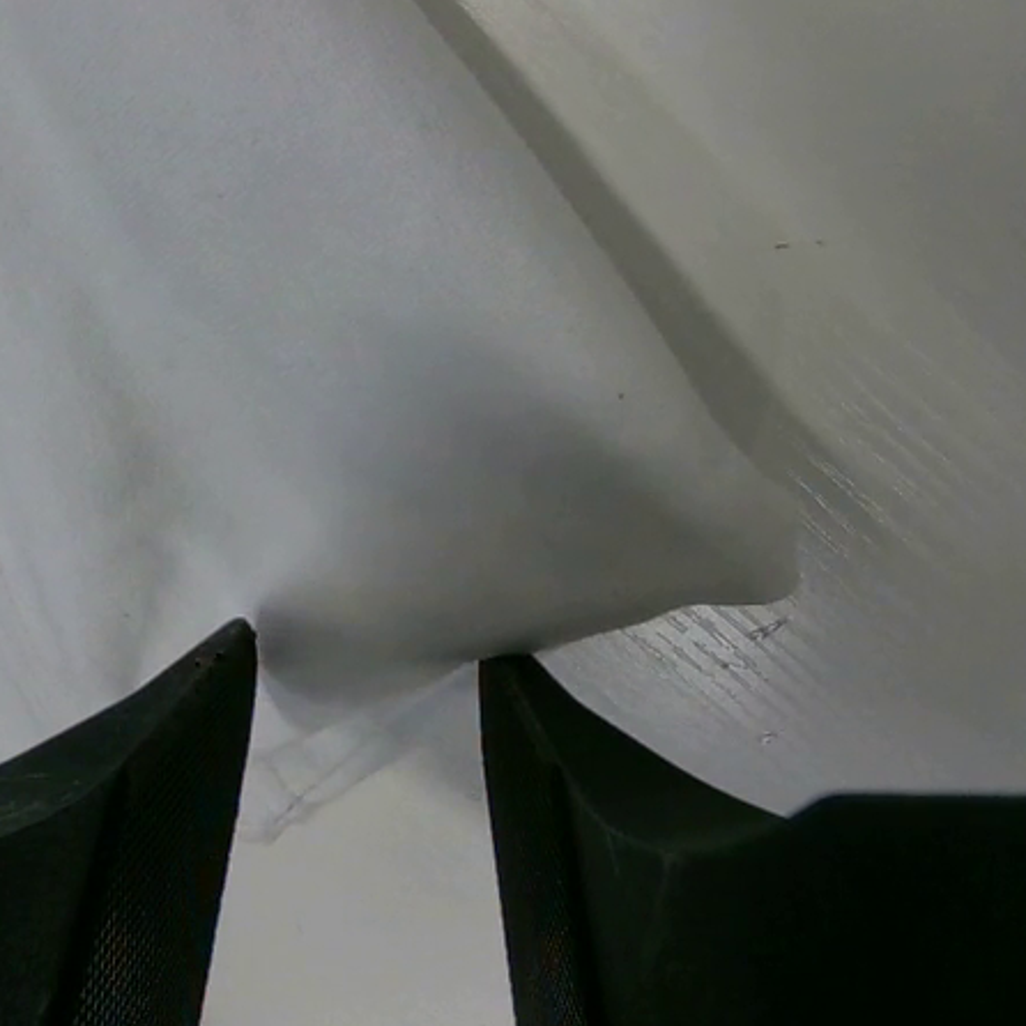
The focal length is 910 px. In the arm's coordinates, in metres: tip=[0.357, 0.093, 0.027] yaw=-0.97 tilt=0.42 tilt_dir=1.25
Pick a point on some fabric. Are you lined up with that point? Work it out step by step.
Fabric: at (100, 318)
Spot straight below the gripper: (379, 612)
Gap right in the picture: about -0.048 m
Gap up in the picture: about 0.047 m
Picture right, in the arm's axes = (cos(yaw), sin(yaw)) = (cos(-0.97), sin(-0.97)) = (0.565, -0.825)
Picture up, in the arm's axes = (-sin(yaw), cos(yaw)) = (0.825, 0.565)
Move = gap right * picture right + gap up * picture up = -0.048 * (0.565, -0.825) + 0.047 * (0.825, 0.565) = (0.012, 0.066) m
Goal = tip + move = (0.357, 0.093) + (0.012, 0.066) = (0.369, 0.159) m
Length of the move = sqrt(0.012^2 + 0.066^2) = 0.067 m
Lined up (within 0.02 m)? 0.067 >= 0.02, so no
